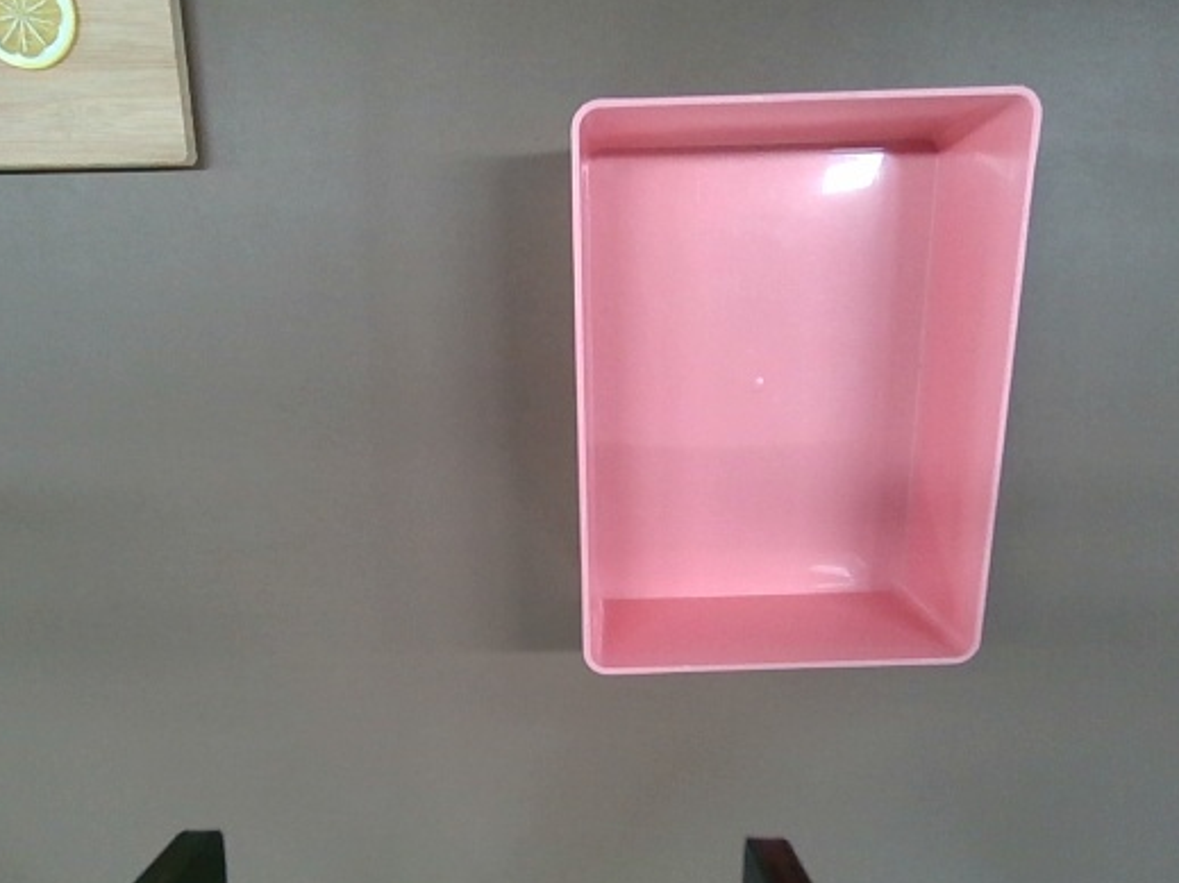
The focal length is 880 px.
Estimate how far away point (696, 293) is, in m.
0.568
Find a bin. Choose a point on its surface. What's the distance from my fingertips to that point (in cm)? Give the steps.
Where the fingertips would meet: at (493, 854), depth ≈ 16.4 cm
Bin: at (773, 375), depth ≈ 58.3 cm
Ahead = object depth - fingertip depth = 58.3 - 16.4 = 41.9 cm
Right of the fingertips ≈ 15.8 cm
Down from the fingertips ≈ -16.5 cm
Total distance = sqrt(ahead^2 + right^2 + down^2) = sqrt(41.9^2 + 15.8^2 + (-16.5)^2) = 47.7 cm
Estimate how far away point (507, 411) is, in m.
0.591
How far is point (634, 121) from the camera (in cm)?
47.7
